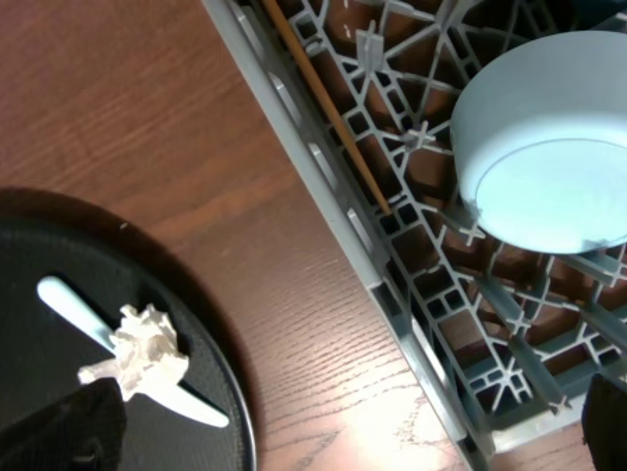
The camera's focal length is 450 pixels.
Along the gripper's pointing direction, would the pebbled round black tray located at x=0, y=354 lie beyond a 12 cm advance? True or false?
True.
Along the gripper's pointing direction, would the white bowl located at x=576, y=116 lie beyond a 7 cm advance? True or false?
True.
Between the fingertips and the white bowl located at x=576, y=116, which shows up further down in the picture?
The fingertips.
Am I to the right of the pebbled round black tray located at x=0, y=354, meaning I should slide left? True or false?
True.
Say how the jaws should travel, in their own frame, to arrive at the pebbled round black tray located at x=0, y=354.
Left by 27.9 cm, down by 15.1 cm, forward by 21.2 cm.
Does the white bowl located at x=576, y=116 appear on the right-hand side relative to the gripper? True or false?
True.
